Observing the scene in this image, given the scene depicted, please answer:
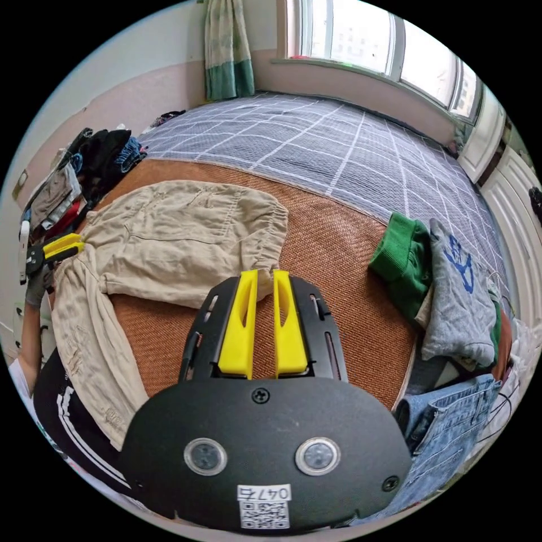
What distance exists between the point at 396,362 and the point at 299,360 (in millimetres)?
204

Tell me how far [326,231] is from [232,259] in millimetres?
152

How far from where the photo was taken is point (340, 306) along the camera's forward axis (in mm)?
193

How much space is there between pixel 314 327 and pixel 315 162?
0.396 meters

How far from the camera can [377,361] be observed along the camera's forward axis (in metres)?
0.163

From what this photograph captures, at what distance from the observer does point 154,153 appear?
0.385 m

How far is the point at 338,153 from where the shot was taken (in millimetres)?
348

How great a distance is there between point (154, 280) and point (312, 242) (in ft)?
0.787

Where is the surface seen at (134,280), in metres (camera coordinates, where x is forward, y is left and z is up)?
(0.186, 0.207, -0.009)

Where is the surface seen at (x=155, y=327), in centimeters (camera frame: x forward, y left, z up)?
(18.2, 16.4, -7.4)

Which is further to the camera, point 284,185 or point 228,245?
point 284,185

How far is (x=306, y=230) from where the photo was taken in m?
0.241

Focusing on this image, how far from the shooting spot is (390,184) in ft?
0.978

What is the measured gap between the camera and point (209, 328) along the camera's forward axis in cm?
7.4

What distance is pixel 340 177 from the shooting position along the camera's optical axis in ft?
0.975

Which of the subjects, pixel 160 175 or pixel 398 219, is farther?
pixel 160 175

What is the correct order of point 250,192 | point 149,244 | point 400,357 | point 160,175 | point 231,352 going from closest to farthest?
point 231,352, point 400,357, point 149,244, point 250,192, point 160,175

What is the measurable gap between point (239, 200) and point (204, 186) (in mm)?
91

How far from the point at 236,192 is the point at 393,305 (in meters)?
0.310

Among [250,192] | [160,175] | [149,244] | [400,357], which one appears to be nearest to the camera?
[400,357]

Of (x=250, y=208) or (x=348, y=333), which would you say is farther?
(x=250, y=208)

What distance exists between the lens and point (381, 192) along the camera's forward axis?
0.925 ft

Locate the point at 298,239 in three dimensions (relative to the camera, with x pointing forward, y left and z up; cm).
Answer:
(23.6, -4.1, 5.5)
